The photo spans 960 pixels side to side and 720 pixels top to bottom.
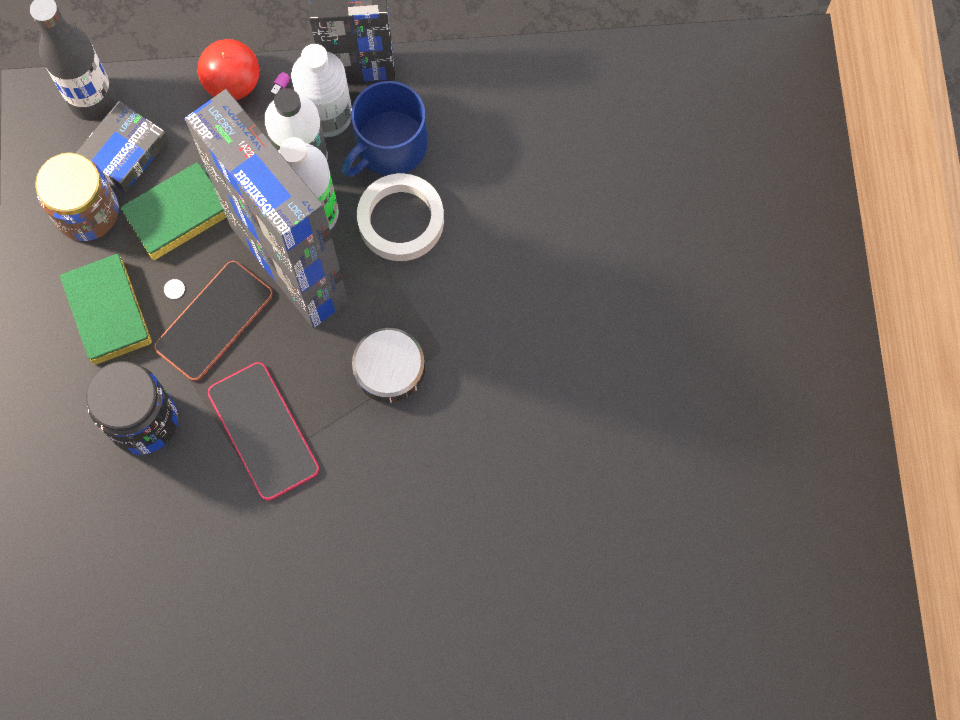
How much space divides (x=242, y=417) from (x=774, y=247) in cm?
67.6

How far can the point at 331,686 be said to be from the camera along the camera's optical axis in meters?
1.787

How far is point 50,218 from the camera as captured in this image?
1899mm

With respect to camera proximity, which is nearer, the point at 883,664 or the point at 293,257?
the point at 293,257

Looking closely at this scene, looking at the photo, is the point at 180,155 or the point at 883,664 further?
the point at 180,155

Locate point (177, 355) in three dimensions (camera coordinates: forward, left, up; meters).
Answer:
(1.886, 0.361, 0.005)

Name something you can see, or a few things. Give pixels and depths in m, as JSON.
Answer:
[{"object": "phone", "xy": [213, 320], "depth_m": 1.898}]

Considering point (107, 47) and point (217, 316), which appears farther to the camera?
point (107, 47)

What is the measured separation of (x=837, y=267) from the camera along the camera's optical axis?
75.81 inches

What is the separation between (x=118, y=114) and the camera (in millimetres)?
1951

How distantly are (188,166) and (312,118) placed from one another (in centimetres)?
20.6

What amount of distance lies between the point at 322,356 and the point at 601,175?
0.412 metres

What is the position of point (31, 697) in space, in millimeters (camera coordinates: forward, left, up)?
(1784, 506, -381)

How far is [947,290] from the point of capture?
1.630m

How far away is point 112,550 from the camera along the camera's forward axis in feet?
6.004

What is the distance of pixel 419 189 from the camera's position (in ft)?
6.324

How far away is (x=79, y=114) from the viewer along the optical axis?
1.967 m

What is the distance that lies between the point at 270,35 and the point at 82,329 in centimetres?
114.7
